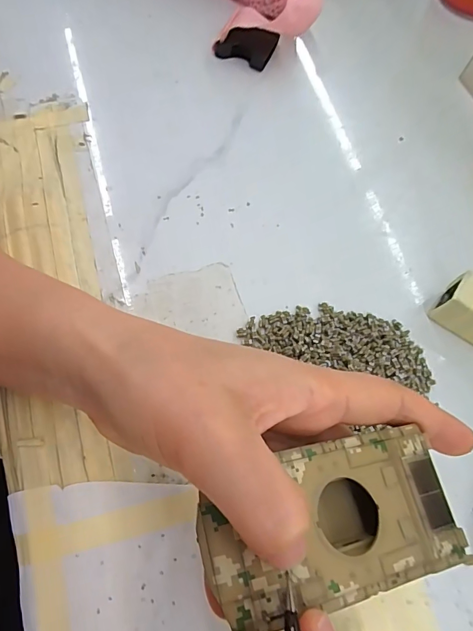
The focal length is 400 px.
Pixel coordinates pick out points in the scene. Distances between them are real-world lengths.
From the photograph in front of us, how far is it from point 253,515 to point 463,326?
0.216m

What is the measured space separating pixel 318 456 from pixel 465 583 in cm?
14.6

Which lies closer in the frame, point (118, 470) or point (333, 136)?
point (118, 470)

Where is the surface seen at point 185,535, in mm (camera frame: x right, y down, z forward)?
(-29, 118, 196)

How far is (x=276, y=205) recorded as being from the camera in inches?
11.92

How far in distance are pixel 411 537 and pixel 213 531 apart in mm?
73

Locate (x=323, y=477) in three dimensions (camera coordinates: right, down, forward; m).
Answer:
(0.027, 0.057, 0.139)

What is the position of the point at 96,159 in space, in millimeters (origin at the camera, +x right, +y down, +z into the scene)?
(-107, -110, 293)

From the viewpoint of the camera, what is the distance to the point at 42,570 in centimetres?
17.5

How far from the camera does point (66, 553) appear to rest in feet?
0.586

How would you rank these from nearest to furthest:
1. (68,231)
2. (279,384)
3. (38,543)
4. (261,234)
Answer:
(279,384), (38,543), (68,231), (261,234)

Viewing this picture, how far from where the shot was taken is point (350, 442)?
0.150 meters

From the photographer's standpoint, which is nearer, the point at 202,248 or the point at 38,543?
the point at 38,543

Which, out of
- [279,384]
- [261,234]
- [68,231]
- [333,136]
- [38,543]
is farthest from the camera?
[333,136]

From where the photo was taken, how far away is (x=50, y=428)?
198mm

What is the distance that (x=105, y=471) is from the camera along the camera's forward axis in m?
0.201

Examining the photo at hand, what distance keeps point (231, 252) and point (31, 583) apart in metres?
0.228

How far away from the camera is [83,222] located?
0.269 m

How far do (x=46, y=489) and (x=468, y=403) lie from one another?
0.251 metres

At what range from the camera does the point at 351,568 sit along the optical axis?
0.424 ft

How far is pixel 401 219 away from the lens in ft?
1.030

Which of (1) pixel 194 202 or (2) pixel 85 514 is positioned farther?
(1) pixel 194 202

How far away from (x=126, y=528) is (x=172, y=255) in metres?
0.169
